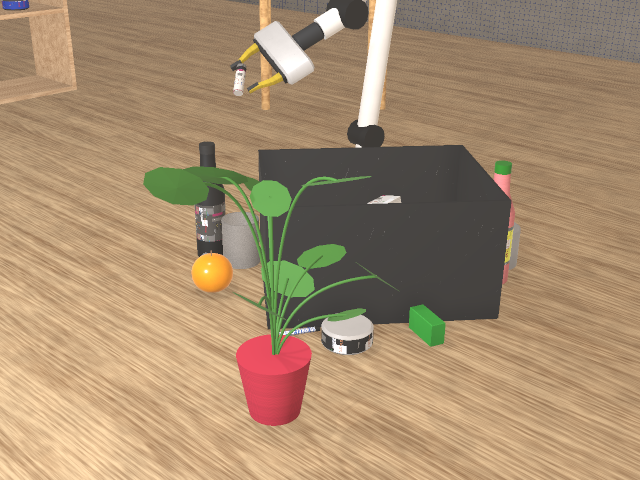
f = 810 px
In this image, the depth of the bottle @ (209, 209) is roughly 1.56 m.
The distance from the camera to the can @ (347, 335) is 1.28 m.
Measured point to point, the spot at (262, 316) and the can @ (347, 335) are 0.19 m apart.
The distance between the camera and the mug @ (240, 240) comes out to 1.54 m.
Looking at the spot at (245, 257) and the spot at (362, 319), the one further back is the spot at (245, 257).
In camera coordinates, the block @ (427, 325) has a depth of 1.31 m.
